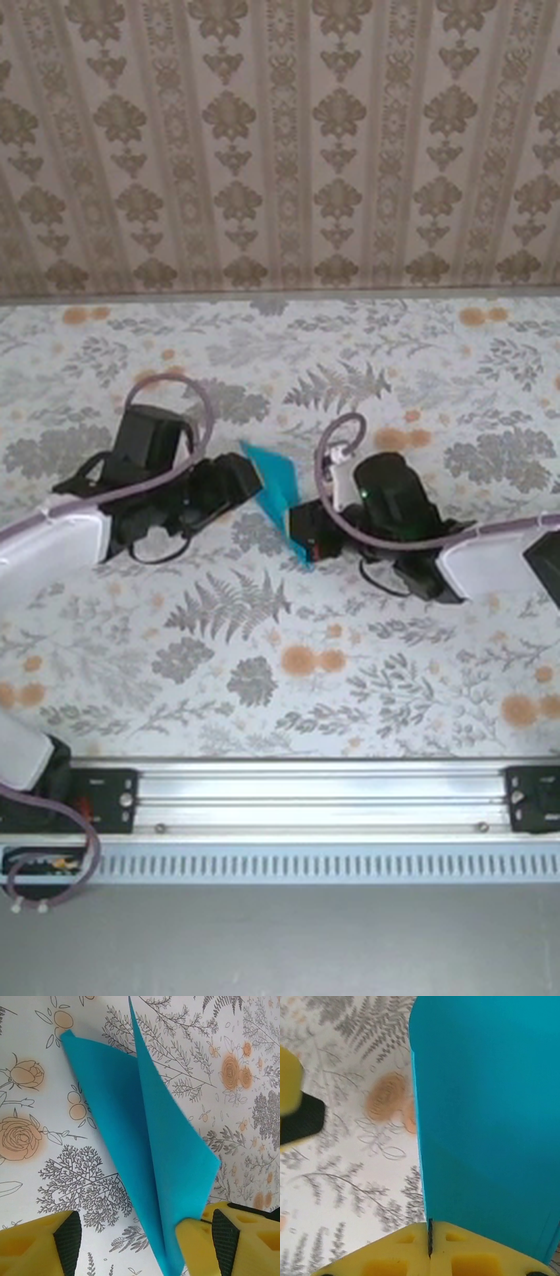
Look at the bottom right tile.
For the fingertips to be even with the sheet @ (511, 1089), the arm must advance 5.0 cm.
In this camera frame, the fingers aim at the sheet @ (511, 1089) once they move up.
The TCP must translate sideways to align with the sheet @ (511, 1089), by 3.4 cm right.
